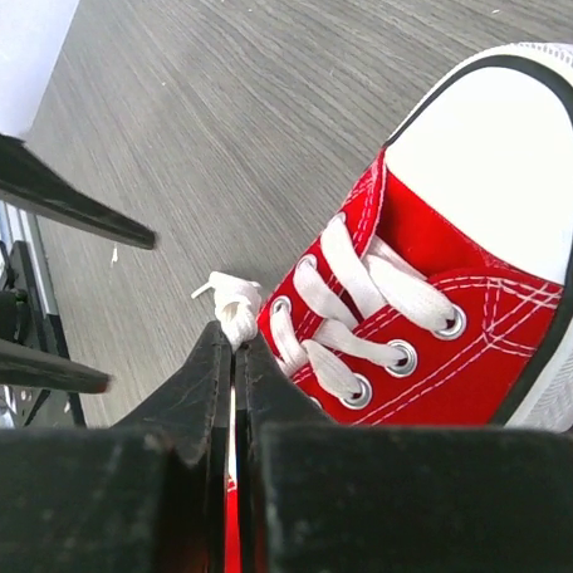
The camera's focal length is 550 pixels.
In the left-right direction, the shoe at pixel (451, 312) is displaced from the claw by 2.2 inches to the right.
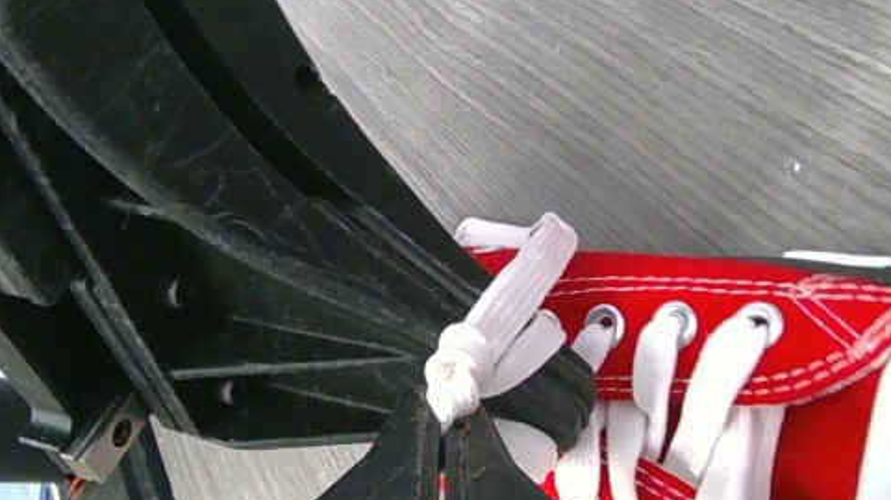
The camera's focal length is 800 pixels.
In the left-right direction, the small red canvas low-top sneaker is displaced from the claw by 2.7 inches to the right.
